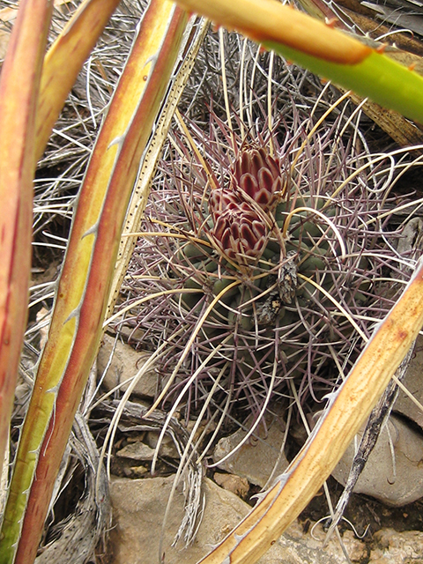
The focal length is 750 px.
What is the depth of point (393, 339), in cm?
21.1
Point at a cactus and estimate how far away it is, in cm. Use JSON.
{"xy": [262, 259], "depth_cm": 30.0}
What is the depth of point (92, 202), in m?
0.210
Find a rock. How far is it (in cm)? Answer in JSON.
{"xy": [254, 454], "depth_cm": 32.5}
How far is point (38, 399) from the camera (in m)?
0.216
